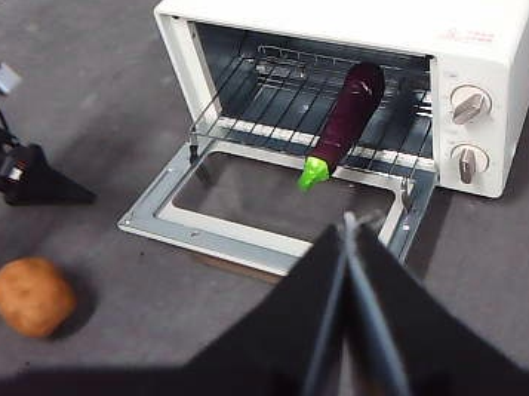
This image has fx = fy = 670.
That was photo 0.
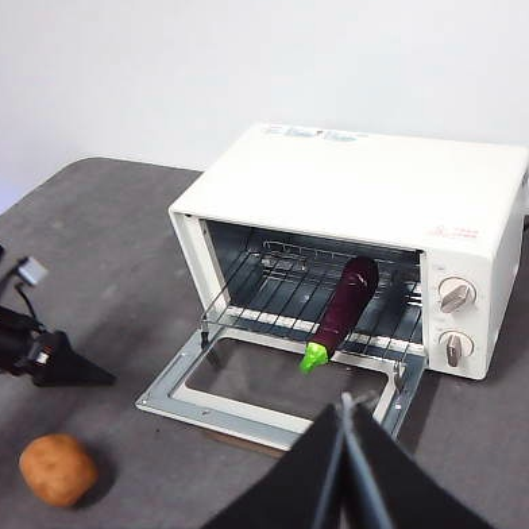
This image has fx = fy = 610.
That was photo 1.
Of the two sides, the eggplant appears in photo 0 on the right.
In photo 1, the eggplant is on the right.
